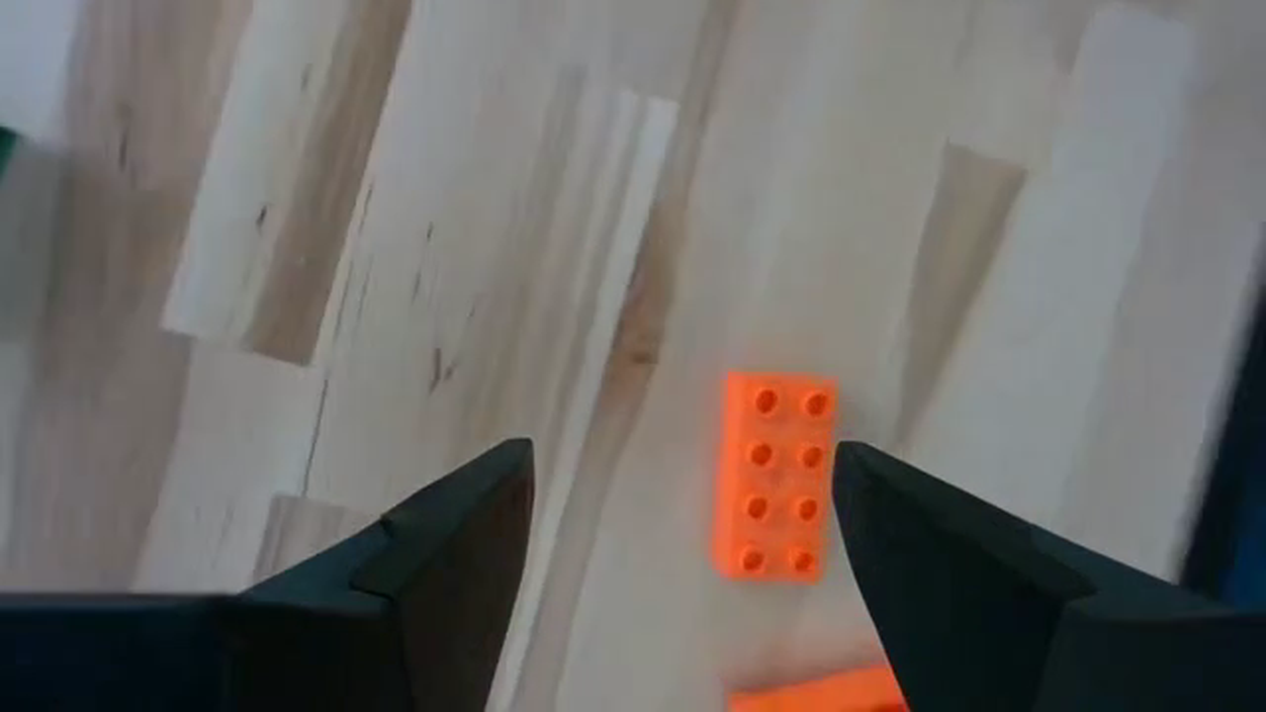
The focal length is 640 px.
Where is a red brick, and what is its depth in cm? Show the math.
Position in the image: (776, 477)
Edges: (765, 581), (782, 374)
Size in pixels = √((782 − 765)² + (581 − 374)²) = 208 px
Actual size ≈ 6.5 cm
Depth = focal length × actual size ÷ size in pixels = 640 × 6.5 ÷ 208 = 20.0 cm
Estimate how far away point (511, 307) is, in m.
0.210
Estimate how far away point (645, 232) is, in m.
0.214
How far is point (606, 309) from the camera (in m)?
0.214
